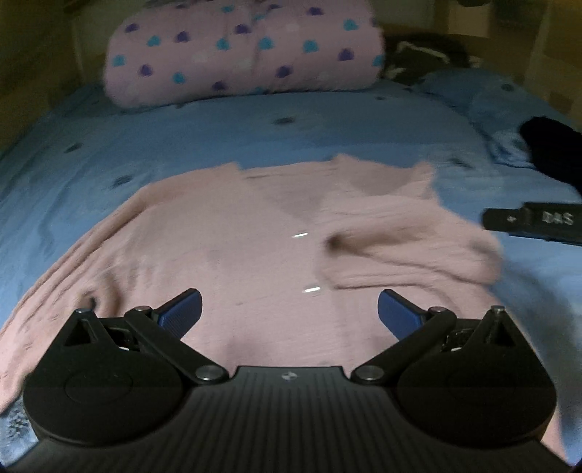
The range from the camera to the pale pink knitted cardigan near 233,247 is 27.9 centimetres.
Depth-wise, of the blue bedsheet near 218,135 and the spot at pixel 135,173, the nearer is the spot at pixel 135,173.
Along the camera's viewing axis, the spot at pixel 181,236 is 29.1 centimetres out.
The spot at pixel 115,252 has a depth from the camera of 25.7 centimetres.
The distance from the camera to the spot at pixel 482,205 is 32.8 centimetres.
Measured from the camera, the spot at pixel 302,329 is 20.7 centimetres away.
